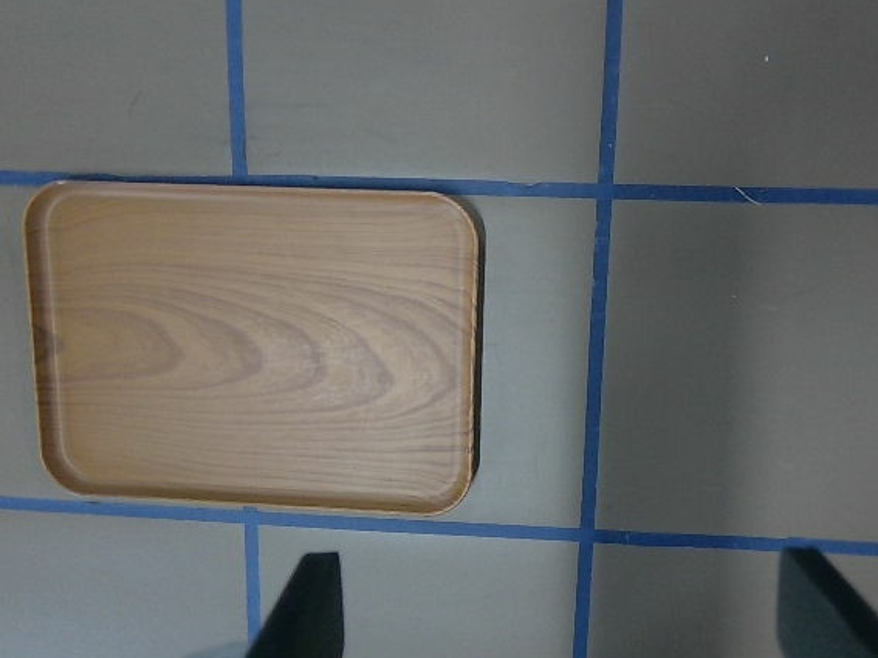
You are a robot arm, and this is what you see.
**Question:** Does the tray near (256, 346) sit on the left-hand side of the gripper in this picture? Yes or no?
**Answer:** yes

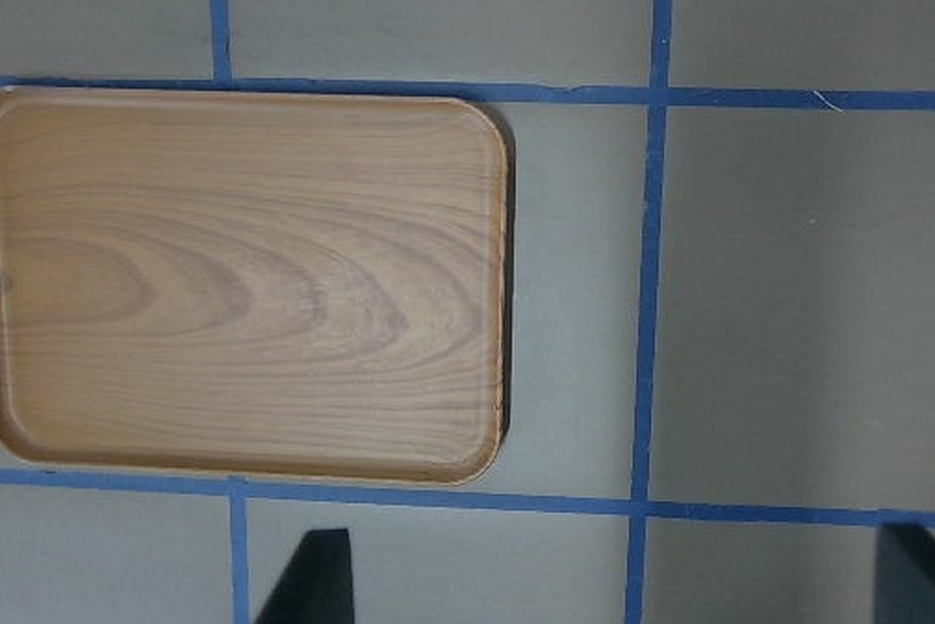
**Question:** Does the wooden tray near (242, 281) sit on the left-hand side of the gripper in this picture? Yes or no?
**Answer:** yes

